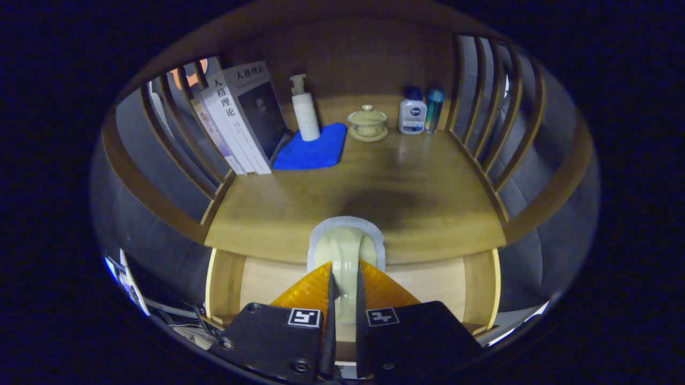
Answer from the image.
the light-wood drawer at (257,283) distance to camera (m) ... 0.292
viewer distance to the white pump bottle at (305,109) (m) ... 0.312
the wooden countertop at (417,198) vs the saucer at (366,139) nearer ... wooden countertop
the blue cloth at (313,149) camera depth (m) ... 0.335
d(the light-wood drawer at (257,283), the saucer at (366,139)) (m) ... 0.434
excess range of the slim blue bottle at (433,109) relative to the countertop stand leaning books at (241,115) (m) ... 0.106
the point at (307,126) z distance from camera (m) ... 0.347
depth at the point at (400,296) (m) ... 0.081
